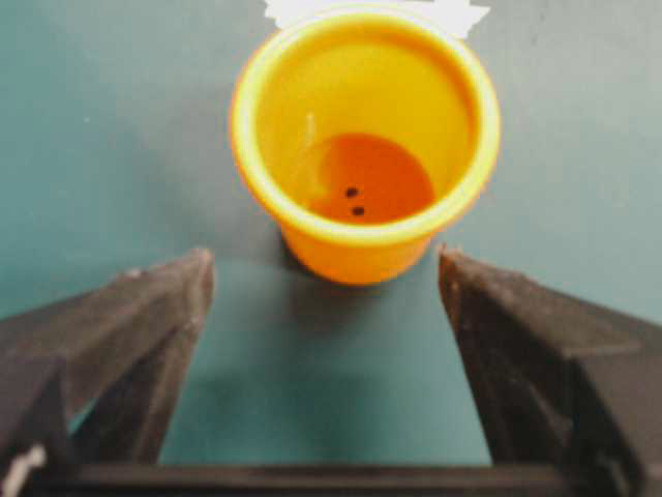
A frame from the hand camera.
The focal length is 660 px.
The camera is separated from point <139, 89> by 193 mm.
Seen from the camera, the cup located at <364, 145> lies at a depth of 169 mm.
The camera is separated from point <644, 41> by 198 mm.
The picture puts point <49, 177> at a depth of 181 mm.
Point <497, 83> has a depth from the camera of 193 mm.
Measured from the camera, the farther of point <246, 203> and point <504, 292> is point <246, 203>.
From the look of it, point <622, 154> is 181 mm from the camera.
